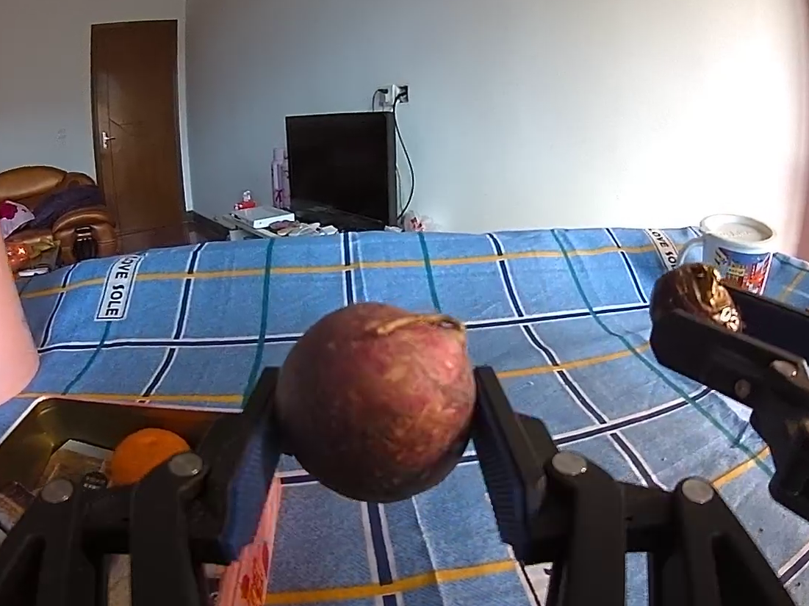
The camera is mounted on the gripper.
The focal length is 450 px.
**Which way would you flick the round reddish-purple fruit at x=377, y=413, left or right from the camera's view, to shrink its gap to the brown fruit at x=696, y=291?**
right

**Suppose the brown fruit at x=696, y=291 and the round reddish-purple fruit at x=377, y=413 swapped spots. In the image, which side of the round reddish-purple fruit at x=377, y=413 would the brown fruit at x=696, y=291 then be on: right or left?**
left

